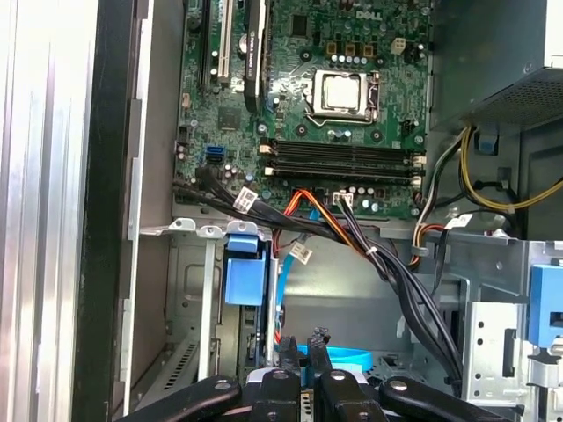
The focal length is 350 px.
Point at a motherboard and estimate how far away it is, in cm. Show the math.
Position in the image: (303, 96)
Edge pixels: (180, 98), (427, 110)
Size in pixels = √((427 - 180)² + (110 - 98)²) = 247 px
Real size ≈ 24.6 cm
Distance = focal length · real size / size in pixels = 350 · 24.6 / 247 = 34.9 cm
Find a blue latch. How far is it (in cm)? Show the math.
Position in the image: (546, 289)
Edge pixels: (545, 265), (545, 347)
Size in pixels = 347 - 265 = 82 px
Real size ≈ 4.7 cm
Distance = focal length · real size / size in pixels = 350 · 4.7 / 82 = 20.1 cm
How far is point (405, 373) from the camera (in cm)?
33.6
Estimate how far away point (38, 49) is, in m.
0.347
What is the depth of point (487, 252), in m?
0.242
